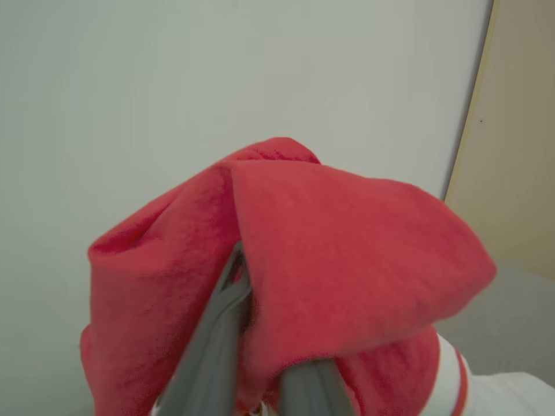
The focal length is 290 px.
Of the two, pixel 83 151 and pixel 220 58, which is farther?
pixel 220 58

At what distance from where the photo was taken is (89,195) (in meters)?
0.394

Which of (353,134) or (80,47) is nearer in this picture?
(80,47)

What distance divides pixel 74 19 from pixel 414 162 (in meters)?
0.770

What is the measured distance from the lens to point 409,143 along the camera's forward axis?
0.746m

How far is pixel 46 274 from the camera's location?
0.383 m

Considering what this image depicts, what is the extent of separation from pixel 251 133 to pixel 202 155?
9.6 centimetres

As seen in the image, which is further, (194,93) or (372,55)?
(372,55)

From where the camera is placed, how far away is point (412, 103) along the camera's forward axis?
71.3 cm

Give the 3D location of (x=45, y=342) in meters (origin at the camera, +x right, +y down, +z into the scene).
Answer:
(-0.369, 0.213, 0.401)

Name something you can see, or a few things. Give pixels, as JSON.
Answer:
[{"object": "bright red garment", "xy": [333, 260]}]

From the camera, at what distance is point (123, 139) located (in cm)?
40.3

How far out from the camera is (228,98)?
0.475 meters

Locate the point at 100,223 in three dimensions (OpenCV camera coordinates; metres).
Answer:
(-0.269, 0.024, 0.410)

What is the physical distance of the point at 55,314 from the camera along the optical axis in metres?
0.401

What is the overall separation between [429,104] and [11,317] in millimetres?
966

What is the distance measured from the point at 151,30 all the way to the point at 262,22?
0.177m

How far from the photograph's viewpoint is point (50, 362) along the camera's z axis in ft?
1.346
